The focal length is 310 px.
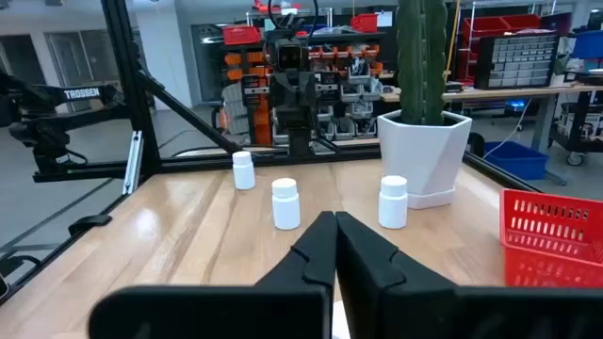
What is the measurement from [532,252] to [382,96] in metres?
2.111

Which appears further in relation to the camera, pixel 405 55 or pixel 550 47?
pixel 550 47

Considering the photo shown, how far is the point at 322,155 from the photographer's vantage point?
737 millimetres

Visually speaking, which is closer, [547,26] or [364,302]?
[364,302]

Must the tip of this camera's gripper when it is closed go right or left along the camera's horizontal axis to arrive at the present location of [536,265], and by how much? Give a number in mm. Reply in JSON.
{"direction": "right", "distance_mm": 212}

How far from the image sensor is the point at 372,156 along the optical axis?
0.739m

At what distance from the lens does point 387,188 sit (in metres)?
0.426

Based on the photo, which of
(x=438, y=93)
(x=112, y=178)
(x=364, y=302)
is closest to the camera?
(x=364, y=302)

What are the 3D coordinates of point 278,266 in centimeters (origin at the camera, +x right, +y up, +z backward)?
(-0.5, -2.1, -6.6)

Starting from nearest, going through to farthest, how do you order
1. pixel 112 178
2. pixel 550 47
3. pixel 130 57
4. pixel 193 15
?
pixel 130 57
pixel 112 178
pixel 550 47
pixel 193 15

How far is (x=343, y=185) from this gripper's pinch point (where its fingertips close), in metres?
0.494

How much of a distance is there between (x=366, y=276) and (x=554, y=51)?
3.003 metres

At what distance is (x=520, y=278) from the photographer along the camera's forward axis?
0.304 m

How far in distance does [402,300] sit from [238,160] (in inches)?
22.19

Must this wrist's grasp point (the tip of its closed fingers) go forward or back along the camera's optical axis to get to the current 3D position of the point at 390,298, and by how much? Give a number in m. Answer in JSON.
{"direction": "back", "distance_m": 0.054}

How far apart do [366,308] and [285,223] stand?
1.277 feet

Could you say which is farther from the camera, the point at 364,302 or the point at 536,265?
the point at 536,265

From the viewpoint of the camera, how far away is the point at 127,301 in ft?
0.116

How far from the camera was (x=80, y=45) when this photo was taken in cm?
455.8

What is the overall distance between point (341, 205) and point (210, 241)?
0.717 feet

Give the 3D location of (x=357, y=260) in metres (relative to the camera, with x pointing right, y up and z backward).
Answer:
(0.013, -0.022, -0.074)

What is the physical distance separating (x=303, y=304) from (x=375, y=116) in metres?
2.485

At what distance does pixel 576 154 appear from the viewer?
2.750 m

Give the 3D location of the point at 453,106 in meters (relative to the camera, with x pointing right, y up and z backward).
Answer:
(1.759, 0.753, -3.558)

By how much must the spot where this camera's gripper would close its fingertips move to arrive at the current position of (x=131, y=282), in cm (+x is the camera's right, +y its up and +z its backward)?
(-21.3, -11.3, -24.8)

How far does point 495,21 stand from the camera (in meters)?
3.409

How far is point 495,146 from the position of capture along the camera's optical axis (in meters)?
2.750
